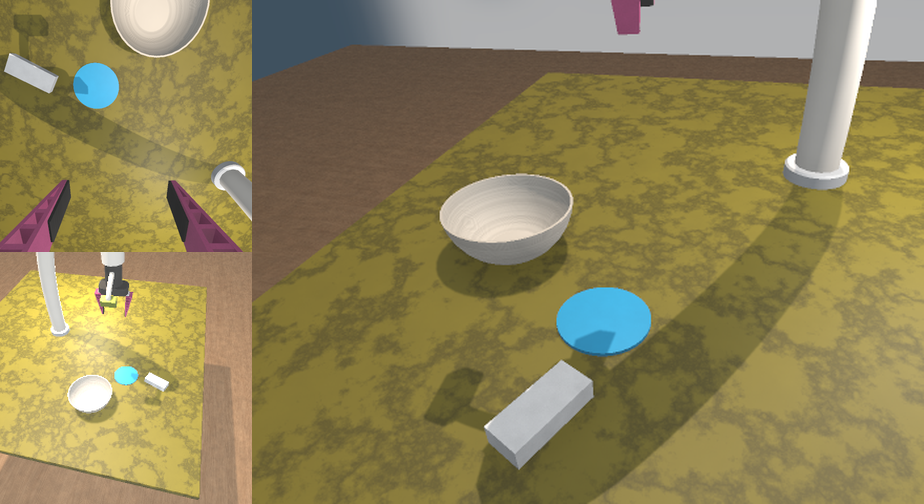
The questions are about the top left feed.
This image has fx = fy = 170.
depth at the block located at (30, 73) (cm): 33.1
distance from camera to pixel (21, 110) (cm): 37.9
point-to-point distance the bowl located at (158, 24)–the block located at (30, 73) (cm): 27.3
